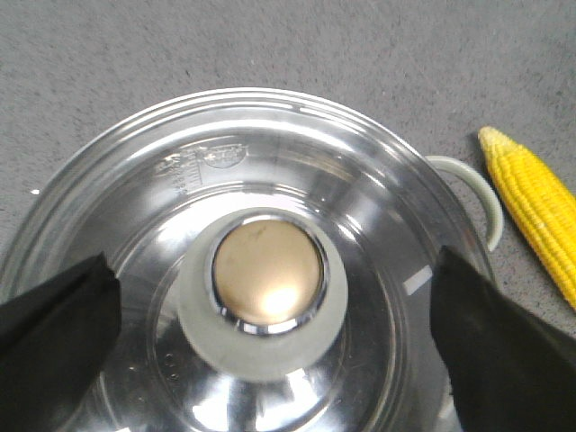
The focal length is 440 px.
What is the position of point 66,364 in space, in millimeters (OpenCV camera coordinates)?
(-39, 30, 79)

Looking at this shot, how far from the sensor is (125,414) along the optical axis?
244mm

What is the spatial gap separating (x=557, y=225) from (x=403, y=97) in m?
0.179

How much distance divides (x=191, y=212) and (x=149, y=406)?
0.114m

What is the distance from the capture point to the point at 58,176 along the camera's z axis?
0.729 feet

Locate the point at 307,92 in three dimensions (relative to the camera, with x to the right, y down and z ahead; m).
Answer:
(0.018, -0.101, 0.431)

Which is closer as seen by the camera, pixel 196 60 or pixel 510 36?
pixel 196 60

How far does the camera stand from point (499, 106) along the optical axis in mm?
448

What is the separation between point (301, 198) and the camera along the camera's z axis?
29.5 cm

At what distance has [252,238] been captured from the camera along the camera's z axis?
0.523 feet

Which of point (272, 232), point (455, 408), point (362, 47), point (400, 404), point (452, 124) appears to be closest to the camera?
point (455, 408)

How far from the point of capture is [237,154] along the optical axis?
27.2 centimetres

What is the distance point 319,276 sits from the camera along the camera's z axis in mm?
159

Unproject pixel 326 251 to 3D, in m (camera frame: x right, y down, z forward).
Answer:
(0.014, 0.021, 0.167)

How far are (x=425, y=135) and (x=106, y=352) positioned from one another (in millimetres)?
383

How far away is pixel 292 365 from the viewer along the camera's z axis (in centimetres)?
16.8

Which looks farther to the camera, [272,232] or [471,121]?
[471,121]

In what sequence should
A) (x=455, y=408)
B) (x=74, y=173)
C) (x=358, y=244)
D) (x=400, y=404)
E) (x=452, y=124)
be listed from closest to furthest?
(x=455, y=408) → (x=74, y=173) → (x=400, y=404) → (x=358, y=244) → (x=452, y=124)

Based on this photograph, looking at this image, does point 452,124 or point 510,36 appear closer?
point 452,124

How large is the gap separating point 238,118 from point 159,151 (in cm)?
4.8

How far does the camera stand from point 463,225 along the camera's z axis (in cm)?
23.3

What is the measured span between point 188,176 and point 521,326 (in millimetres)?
227

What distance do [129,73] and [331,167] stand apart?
253 mm
